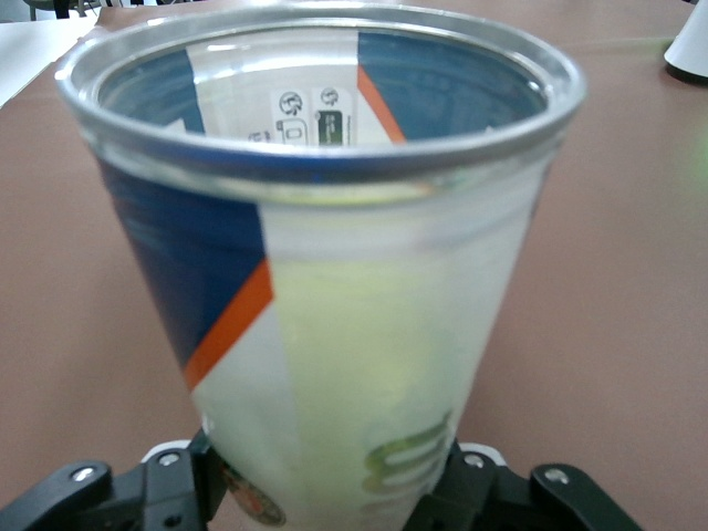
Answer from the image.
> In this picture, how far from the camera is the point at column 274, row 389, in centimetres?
9 centimetres
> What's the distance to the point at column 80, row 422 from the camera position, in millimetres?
247 millimetres
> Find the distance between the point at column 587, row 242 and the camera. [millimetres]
342 millimetres
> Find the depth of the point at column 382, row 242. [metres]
0.07 metres
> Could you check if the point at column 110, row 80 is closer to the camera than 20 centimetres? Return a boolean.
True
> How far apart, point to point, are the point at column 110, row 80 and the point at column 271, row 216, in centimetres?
5 centimetres
